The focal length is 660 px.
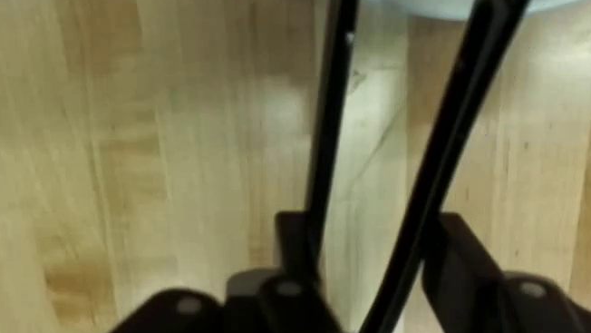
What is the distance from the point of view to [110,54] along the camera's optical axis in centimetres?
20.2

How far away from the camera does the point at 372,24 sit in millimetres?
192

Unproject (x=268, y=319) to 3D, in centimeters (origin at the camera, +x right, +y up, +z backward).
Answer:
(-0.5, -2.7, -11.5)

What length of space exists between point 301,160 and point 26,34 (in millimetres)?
94

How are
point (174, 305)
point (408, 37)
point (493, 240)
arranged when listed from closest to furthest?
point (174, 305)
point (408, 37)
point (493, 240)

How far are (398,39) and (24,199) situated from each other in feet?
0.447

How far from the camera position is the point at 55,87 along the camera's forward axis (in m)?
0.208

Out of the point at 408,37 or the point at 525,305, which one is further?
the point at 408,37

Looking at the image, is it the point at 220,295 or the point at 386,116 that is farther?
the point at 220,295

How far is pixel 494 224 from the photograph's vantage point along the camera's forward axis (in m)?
0.214

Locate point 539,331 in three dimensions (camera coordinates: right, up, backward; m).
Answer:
(0.040, -0.027, -0.110)

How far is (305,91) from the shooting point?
0.661 ft

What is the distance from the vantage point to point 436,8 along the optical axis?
16.6cm

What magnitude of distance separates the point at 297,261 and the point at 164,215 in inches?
3.78

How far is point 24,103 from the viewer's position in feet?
0.692

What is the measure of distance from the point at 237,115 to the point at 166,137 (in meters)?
0.025

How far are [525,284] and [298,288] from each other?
0.044m

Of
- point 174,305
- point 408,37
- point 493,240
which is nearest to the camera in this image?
point 174,305

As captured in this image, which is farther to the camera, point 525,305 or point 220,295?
point 220,295

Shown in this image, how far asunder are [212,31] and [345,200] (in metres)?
0.068

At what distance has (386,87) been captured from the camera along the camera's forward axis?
199mm

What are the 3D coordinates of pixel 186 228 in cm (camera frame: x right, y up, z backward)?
(-3.8, -2.1, -22.5)

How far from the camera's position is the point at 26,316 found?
0.248 metres
